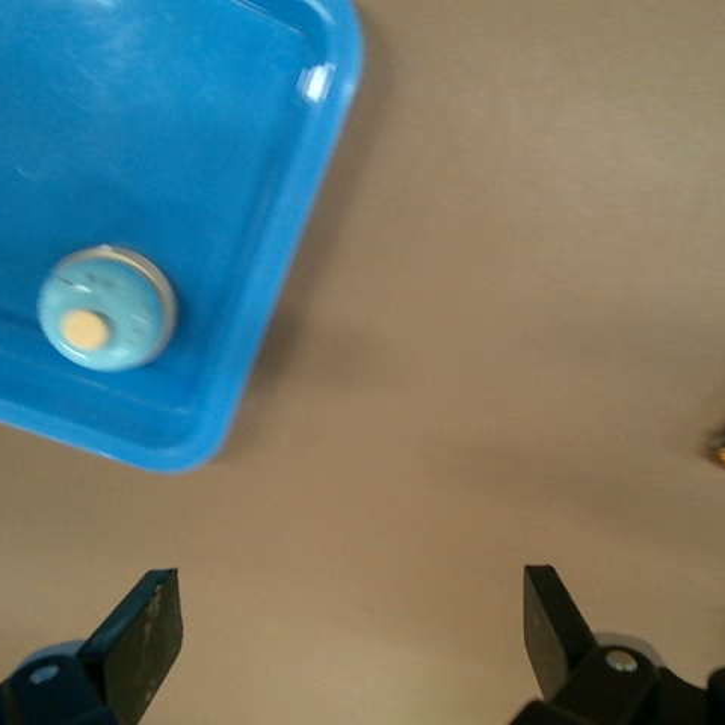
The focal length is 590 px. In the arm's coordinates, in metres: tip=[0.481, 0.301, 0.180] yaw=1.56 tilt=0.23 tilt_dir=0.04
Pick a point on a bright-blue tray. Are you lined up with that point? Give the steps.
Bright-blue tray: pixel (166, 129)
Spot straight below the gripper: (363, 357)
Error right in the image ≈ -0.094 m
Error up in the image ≈ 0.125 m
Image right, in the arm's axes = (cos(yaw), sin(yaw)) = (cos(1.56), sin(1.56)) = (0.011, 1.000)
Image up, in the arm's axes = (-sin(yaw), cos(yaw)) = (-1.000, 0.011)
Move = error right × image right + error up × image up = -0.094 × (0.011, 1.000) + 0.125 × (-1.000, 0.011) = (-0.126, -0.093) m
Goal = tip + move = (0.481, 0.301) + (-0.126, -0.093) = (0.355, 0.208) m
Distance to move = √((-0.126)² + (-0.093)²) = 0.157 m
Lined up (within 0.02 m)? 0.157 ≥ 0.02, so no
